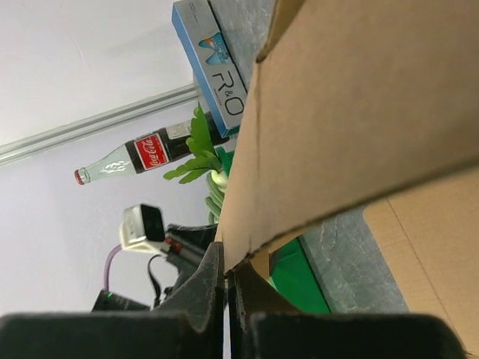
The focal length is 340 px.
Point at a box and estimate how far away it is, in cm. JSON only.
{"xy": [193, 19], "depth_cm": 45.1}
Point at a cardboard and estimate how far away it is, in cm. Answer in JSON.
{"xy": [442, 233], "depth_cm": 21.7}
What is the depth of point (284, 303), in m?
0.08
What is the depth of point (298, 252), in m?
0.48
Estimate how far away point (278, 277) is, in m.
0.47
